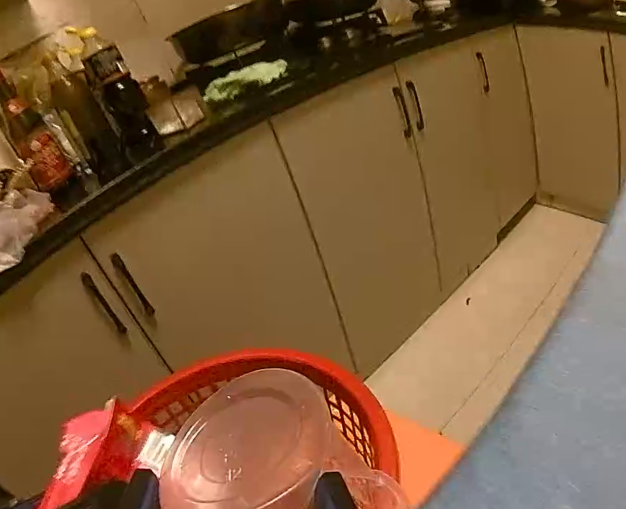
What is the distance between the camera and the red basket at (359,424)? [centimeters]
The red basket at (359,424) sits about 23.2 centimeters away.
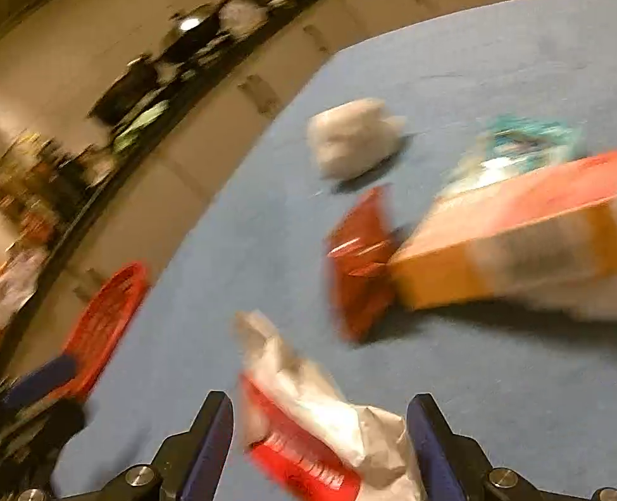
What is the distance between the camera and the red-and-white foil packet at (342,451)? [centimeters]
The red-and-white foil packet at (342,451) sits about 9.8 centimeters away.
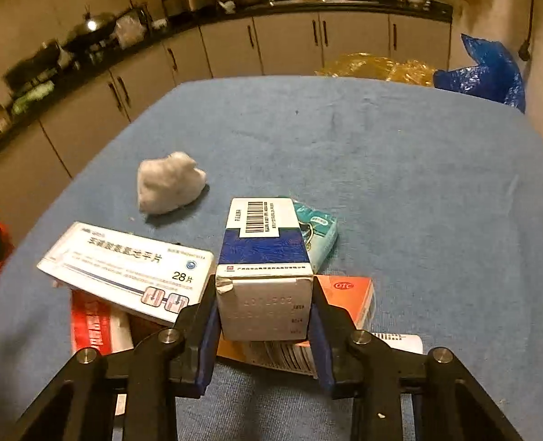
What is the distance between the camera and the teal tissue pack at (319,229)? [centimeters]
The teal tissue pack at (319,229) sits about 19.6 centimeters away.
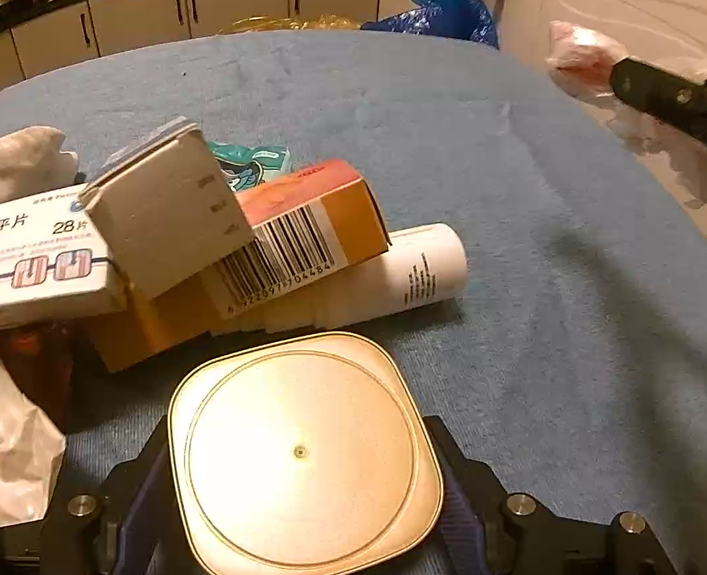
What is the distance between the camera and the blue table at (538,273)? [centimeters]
The blue table at (538,273) sits about 18.4 centimeters away.
